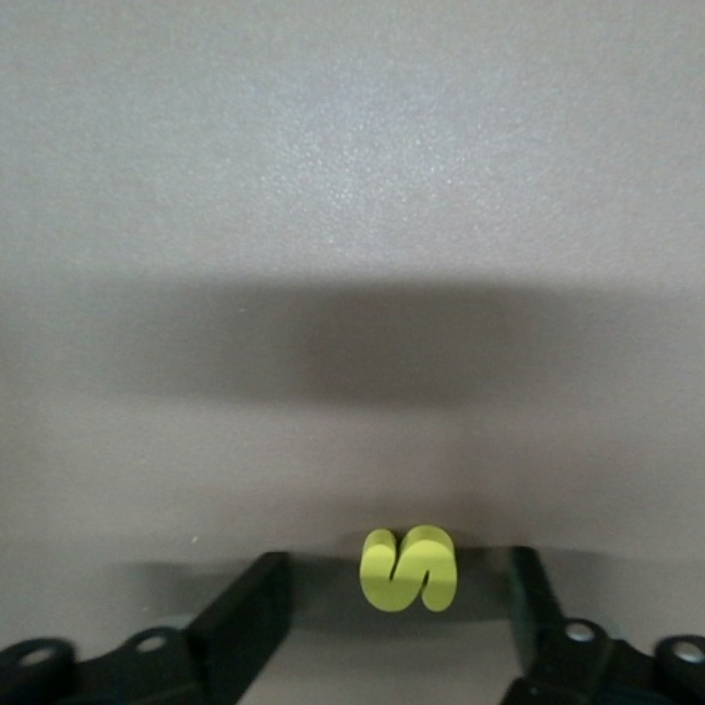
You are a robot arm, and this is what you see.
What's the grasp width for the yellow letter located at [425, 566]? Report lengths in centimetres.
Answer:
2.4 cm
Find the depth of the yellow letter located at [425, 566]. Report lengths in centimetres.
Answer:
14.1 cm
